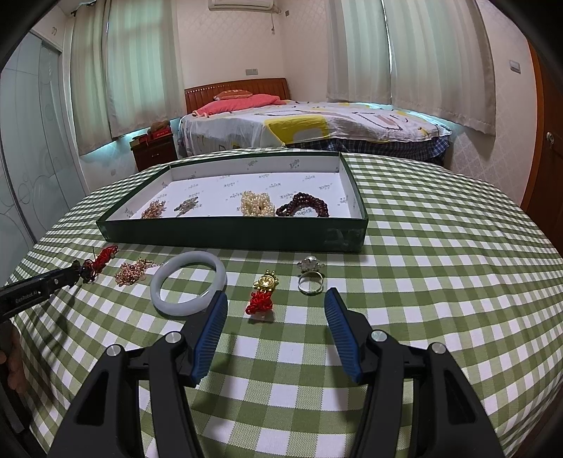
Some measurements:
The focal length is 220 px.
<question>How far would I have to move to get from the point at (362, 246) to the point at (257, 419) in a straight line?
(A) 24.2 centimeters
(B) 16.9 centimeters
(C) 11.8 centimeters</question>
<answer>(B)</answer>
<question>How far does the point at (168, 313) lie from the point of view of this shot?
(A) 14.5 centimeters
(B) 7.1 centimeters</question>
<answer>(A)</answer>
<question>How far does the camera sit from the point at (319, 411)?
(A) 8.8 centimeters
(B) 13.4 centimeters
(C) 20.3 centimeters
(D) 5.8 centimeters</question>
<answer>(A)</answer>
